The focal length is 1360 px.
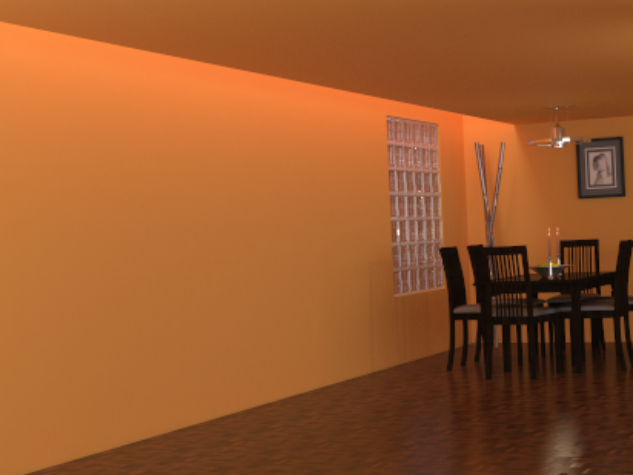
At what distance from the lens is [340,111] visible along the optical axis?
8.61 m

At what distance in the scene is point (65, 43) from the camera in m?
5.91

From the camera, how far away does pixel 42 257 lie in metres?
5.70

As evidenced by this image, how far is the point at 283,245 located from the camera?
25.6 feet

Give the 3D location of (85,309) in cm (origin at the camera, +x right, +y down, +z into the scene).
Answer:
(-101, 32, 597)

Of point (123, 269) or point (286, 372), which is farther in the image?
point (286, 372)

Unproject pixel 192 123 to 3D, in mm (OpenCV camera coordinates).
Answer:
(-624, -574, 6893)

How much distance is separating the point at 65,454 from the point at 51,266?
797 millimetres

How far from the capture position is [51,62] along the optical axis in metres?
5.81

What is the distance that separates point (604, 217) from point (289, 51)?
5.10 m

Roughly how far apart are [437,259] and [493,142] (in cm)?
117

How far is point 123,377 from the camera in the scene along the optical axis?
6.22 metres

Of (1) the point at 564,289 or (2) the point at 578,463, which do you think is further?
(1) the point at 564,289

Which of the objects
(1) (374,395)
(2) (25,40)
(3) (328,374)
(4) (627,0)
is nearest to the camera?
(4) (627,0)

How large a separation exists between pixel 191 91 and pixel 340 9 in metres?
2.15

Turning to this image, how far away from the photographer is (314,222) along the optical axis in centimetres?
819

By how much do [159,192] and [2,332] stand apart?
1.37 m

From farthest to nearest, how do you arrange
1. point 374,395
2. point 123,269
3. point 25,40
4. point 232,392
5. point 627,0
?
point 374,395
point 232,392
point 123,269
point 25,40
point 627,0

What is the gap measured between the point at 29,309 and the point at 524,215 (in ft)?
19.0

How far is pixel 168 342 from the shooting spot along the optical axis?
21.6ft

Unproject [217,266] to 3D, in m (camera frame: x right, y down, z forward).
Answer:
(-0.51, 0.15, 7.07)

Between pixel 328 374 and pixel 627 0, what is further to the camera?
pixel 328 374

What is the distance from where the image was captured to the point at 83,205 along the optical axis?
5986 millimetres
